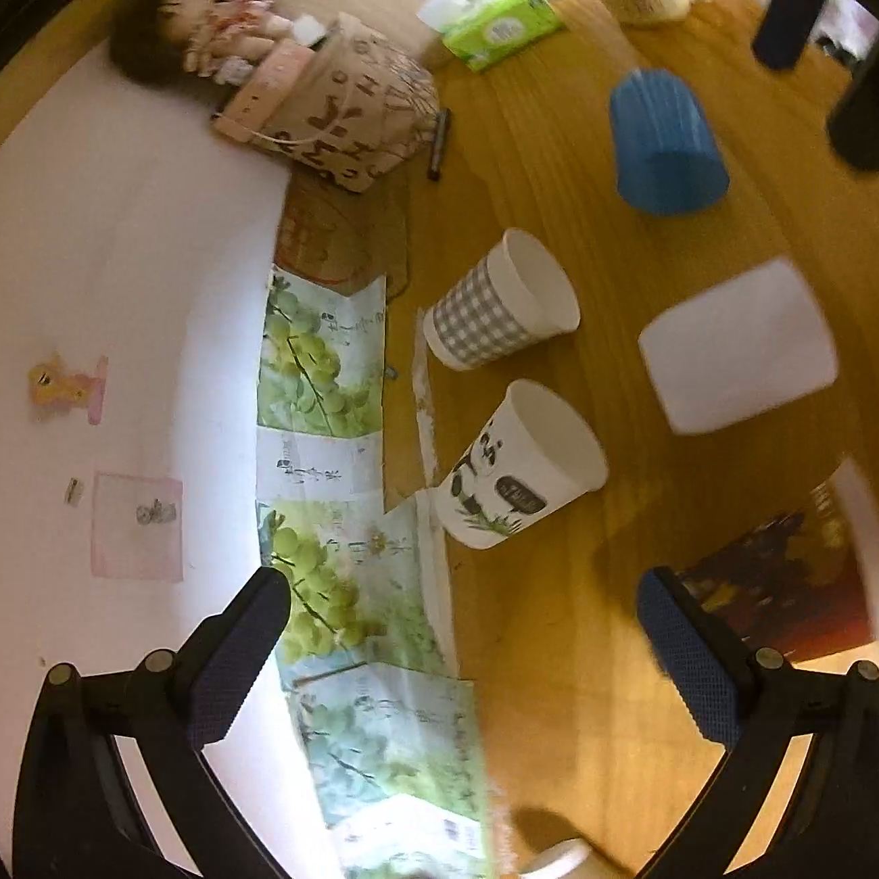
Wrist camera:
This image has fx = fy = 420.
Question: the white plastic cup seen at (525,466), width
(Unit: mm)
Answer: Around 58 millimetres

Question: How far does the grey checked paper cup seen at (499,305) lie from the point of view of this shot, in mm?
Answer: Around 224 millimetres

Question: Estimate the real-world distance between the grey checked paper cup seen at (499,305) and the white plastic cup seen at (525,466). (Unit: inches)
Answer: Around 3.7 inches

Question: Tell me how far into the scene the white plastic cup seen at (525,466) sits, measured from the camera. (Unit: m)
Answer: Around 0.200 metres

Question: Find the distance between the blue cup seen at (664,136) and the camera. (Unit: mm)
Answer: Around 160 millimetres

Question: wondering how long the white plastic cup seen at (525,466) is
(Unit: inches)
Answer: Around 4.0 inches

